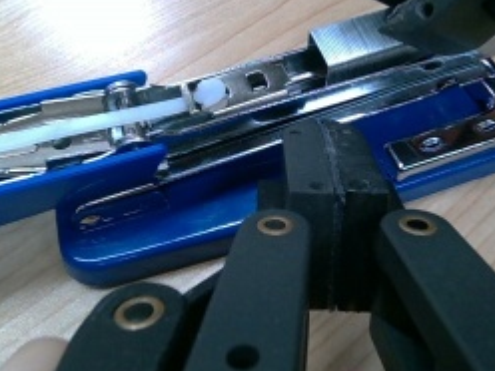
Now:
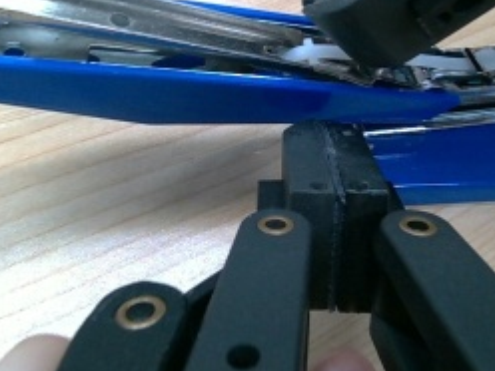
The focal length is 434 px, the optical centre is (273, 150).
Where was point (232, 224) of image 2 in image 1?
out of view
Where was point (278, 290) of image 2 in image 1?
on the gripper
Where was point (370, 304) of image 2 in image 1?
on the gripper
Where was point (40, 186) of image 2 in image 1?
out of view
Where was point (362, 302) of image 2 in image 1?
on the gripper
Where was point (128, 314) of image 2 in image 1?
on the gripper
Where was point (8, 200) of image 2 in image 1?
out of view
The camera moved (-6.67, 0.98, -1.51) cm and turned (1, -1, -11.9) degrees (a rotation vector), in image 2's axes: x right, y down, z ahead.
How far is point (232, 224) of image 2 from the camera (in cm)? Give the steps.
Same point in image 1: out of view, so can't triangulate
Estimated depth ≈ 11.6 cm
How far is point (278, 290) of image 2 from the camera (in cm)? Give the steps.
Same point in image 1: it moves with the camera, so can't triangulate
Estimated depth ≈ 4.4 cm
